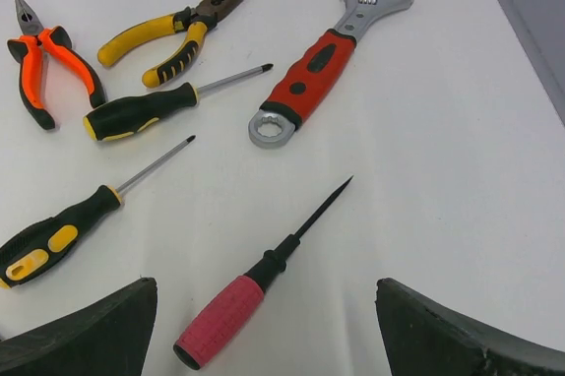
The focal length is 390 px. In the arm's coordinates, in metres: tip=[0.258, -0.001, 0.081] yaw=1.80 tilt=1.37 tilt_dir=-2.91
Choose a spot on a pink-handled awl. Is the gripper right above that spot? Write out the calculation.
Pink-handled awl: pixel (229, 310)
Where the gripper would land: (266, 338)
Error right in the picture ≈ -0.019 m
Error up in the picture ≈ 0.011 m
Picture right, in the arm's axes = (cos(yaw), sin(yaw)) = (cos(1.80), sin(1.80)) = (-0.227, 0.974)
Picture up, in the arm's axes = (-sin(yaw), cos(yaw)) = (-0.974, -0.227)
Move = error right × picture right + error up × picture up = -0.019 × (-0.227, 0.974) + 0.011 × (-0.974, -0.227) = (-0.006, -0.021) m
New position = tip + move = (0.258, -0.001) + (-0.006, -0.021) = (0.252, -0.022) m
Distance to move = √((-0.006)² + (-0.021)²) = 0.022 m
Lined up (within 0.02 m)? 0.022 ≥ 0.02, so no
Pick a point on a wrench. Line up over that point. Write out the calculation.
Wrench: pixel (313, 76)
Where the gripper would land: (266, 338)
Error right in the picture ≈ 0.037 m
Error up in the picture ≈ 0.203 m
Picture right, in the arm's axes = (cos(yaw), sin(yaw)) = (cos(1.80), sin(1.80)) = (-0.227, 0.974)
Picture up, in the arm's axes = (-sin(yaw), cos(yaw)) = (-0.974, -0.227)
Move = error right × picture right + error up × picture up = 0.037 × (-0.227, 0.974) + 0.203 × (-0.974, -0.227) = (-0.206, -0.010) m
New position = tip + move = (0.258, -0.001) + (-0.206, -0.010) = (0.052, -0.011) m
Distance to move = √((-0.206)² + (-0.010)²) = 0.206 m
Lined up before the move (within 0.02 m)? 0.206 ≥ 0.02, so no
